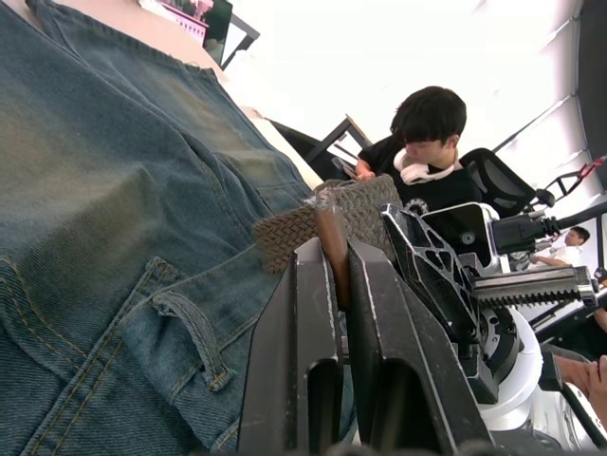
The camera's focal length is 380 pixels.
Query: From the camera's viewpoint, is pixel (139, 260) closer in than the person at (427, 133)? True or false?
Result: true
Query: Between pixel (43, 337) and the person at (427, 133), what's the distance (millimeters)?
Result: 992
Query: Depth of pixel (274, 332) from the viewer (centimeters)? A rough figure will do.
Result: 7
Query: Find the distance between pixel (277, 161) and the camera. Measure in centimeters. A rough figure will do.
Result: 52
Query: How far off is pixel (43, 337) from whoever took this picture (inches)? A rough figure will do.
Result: 6
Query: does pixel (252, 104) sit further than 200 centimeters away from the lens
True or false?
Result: false
